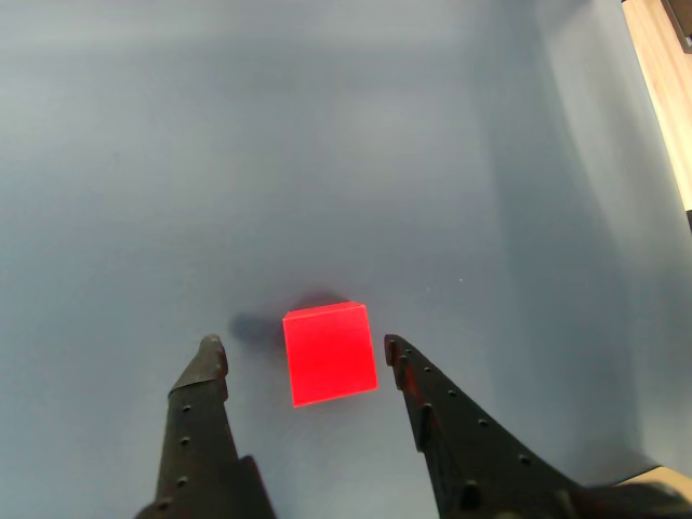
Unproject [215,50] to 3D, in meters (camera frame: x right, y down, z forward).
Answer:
(-0.074, -0.127, 0.160)

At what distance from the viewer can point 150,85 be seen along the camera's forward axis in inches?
6.06

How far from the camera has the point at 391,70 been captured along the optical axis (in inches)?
7.08

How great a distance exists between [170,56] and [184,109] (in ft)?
0.11

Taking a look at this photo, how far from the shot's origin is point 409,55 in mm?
181

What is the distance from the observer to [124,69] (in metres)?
0.15

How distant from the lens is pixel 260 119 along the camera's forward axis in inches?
6.45

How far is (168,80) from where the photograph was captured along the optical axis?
15.6 centimetres

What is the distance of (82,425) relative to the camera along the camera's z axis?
0.426 ft

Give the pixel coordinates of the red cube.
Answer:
(329, 354)

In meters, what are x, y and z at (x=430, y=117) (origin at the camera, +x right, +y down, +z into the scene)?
(0.065, -0.099, 0.186)

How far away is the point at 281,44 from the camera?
6.59 inches
